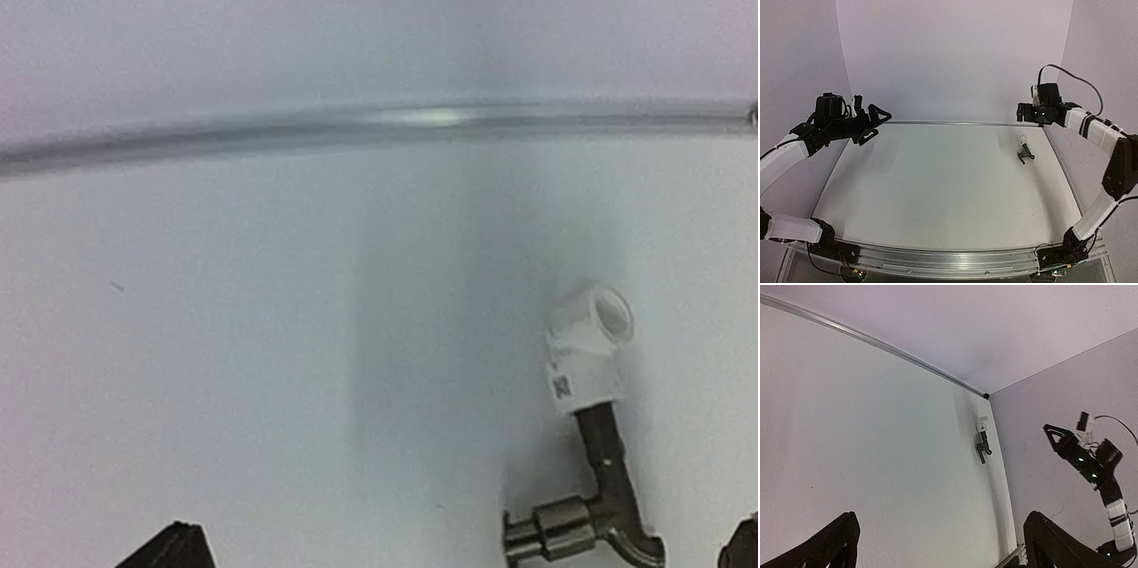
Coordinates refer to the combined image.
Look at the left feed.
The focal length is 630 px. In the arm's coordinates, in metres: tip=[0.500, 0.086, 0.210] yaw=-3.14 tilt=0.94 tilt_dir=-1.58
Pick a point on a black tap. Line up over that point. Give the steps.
Black tap: pixel (587, 519)
Going straight down, the gripper lands at: (465, 556)
Offset right in the image: about 0.058 m
Offset up in the image: about 0.017 m
Image right, in the arm's axes = (cos(yaw), sin(yaw)) = (cos(-3.14), sin(-3.14)) = (-1.000, -0.002)
Image up, in the arm's axes = (-sin(yaw), cos(yaw)) = (0.002, -1.000)
Move = offset right * image right + offset up * image up = 0.058 * (-1.000, -0.002) + 0.017 * (0.002, -1.000) = (-0.058, -0.017) m
New position = tip + move = (0.500, 0.086) + (-0.058, -0.017) = (0.442, 0.069) m
Distance to move = sqrt((-0.058)^2 + (-0.017)^2) = 0.060 m
Lined up before the move (within 0.02 m)? 0.060 >= 0.02, so no
